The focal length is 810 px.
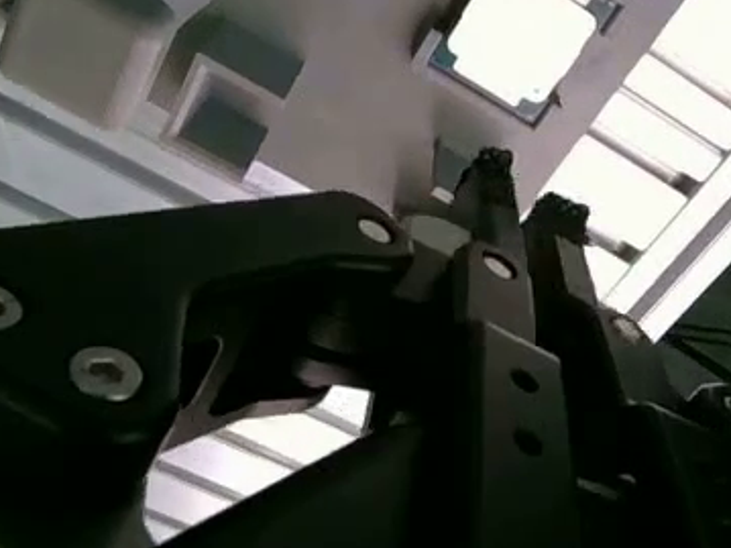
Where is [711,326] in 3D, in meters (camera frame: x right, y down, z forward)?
(0.601, 0.092, 1.349)

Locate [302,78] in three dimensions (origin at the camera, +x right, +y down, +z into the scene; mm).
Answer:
(-24, -76, 319)

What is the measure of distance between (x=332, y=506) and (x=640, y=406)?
47 mm

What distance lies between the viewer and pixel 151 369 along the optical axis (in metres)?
0.08

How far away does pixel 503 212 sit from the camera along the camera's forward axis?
0.15 meters

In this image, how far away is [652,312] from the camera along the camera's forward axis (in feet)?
1.20

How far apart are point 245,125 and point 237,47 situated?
0.04 m

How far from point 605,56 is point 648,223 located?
81mm

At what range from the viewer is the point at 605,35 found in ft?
0.93

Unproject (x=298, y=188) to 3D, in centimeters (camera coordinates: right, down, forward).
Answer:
(-2.8, -3.7, 35.3)

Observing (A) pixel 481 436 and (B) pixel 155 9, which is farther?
(B) pixel 155 9

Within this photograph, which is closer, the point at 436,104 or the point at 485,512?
the point at 485,512

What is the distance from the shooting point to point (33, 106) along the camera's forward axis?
0.35 meters

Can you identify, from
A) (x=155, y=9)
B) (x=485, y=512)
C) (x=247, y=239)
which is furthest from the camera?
(x=155, y=9)

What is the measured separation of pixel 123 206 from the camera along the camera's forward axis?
36.8 cm

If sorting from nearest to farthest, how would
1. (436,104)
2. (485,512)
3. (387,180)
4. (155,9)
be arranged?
(485,512), (155,9), (436,104), (387,180)

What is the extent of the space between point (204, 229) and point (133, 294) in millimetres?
17

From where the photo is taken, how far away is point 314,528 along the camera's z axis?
7.2 cm

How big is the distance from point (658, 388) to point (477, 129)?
217mm

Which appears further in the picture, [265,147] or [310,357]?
[265,147]

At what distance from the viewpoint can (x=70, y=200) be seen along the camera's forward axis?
0.37 metres

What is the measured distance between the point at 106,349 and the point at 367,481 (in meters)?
0.03

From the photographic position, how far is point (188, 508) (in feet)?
1.53
